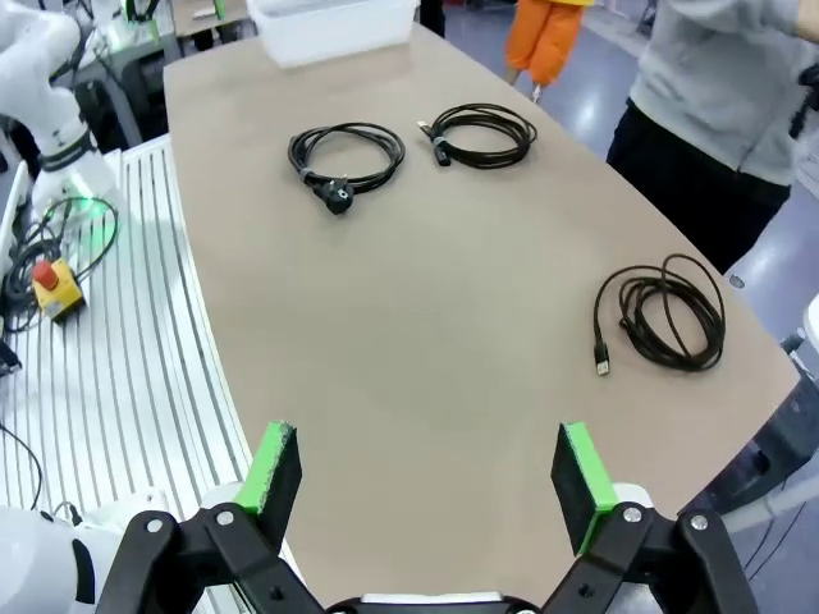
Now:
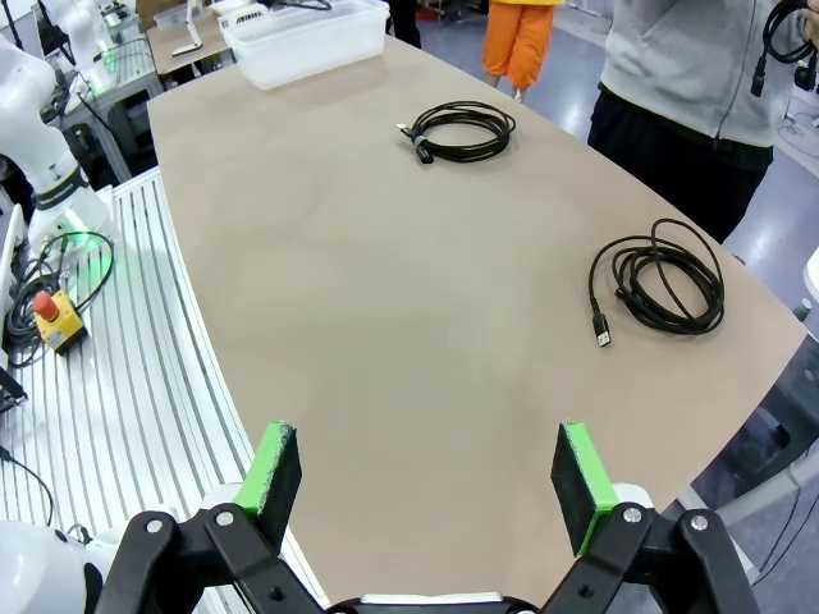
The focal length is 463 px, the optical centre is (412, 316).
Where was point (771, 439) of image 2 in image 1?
[751, 461]
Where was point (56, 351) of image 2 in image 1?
[53, 319]
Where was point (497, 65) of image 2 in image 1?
[519, 59]
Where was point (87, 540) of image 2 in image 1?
[76, 520]
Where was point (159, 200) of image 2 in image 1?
[167, 170]
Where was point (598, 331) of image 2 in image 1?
[598, 360]
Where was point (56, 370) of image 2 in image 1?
[52, 339]
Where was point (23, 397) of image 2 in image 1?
[17, 365]
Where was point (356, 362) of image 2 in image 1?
[357, 369]
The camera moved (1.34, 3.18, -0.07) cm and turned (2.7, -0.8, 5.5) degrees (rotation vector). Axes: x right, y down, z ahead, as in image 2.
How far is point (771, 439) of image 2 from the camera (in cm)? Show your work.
In image 1: (751, 461)
Lens distortion: too large to triangulate
Depth ≈ 111.0 cm
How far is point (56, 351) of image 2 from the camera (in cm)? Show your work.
In image 1: (53, 319)
Lens distortion: too large to triangulate
Depth ≈ 62.2 cm
